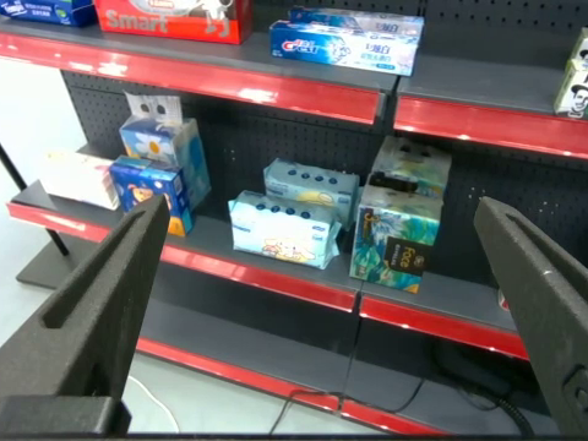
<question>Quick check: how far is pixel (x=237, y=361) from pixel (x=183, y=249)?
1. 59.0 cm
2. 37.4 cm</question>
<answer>2. 37.4 cm</answer>
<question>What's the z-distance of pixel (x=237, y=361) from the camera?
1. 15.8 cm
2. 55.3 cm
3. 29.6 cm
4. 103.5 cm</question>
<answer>4. 103.5 cm</answer>
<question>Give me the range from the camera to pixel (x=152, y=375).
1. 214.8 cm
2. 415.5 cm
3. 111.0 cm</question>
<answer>3. 111.0 cm</answer>
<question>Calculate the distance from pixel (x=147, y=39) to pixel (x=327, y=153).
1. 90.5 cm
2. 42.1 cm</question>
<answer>2. 42.1 cm</answer>
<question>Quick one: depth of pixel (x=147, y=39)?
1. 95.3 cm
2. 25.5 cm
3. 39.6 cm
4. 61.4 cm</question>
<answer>4. 61.4 cm</answer>
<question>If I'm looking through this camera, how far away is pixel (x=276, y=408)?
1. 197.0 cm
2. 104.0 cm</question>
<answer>2. 104.0 cm</answer>
